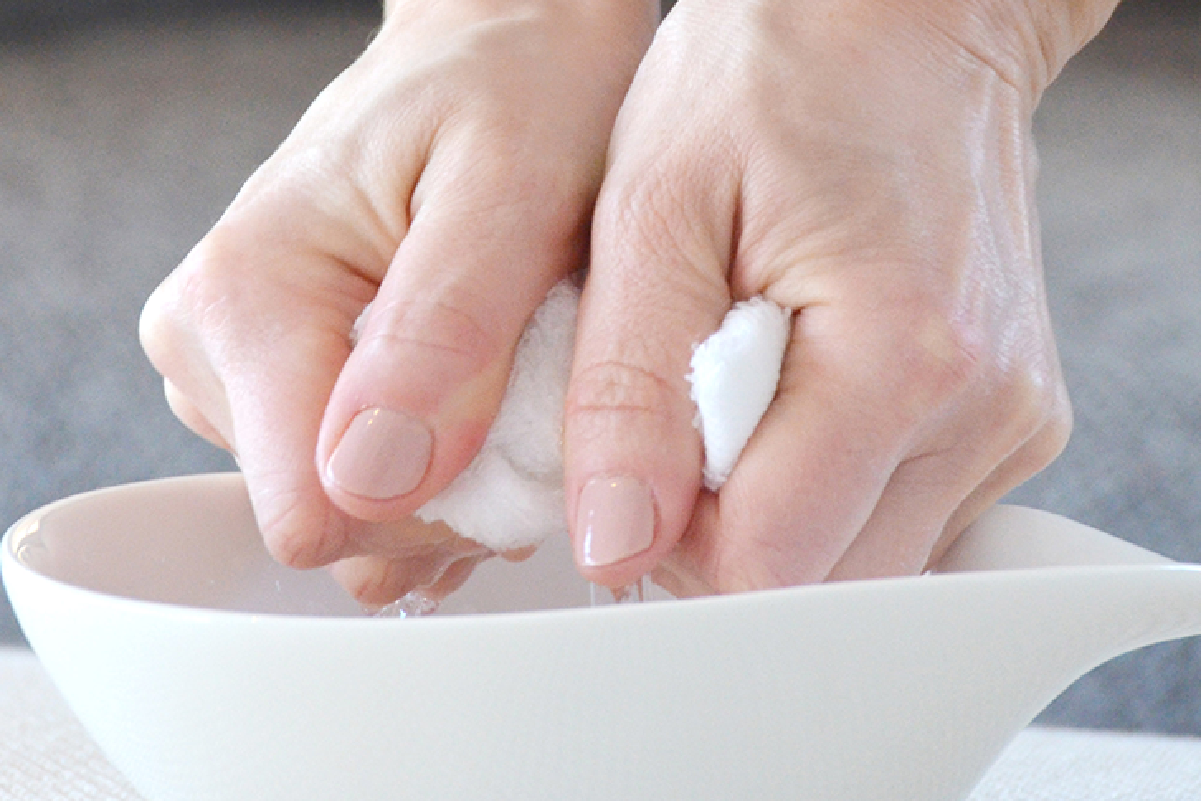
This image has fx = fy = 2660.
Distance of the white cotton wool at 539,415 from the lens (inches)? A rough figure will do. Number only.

15

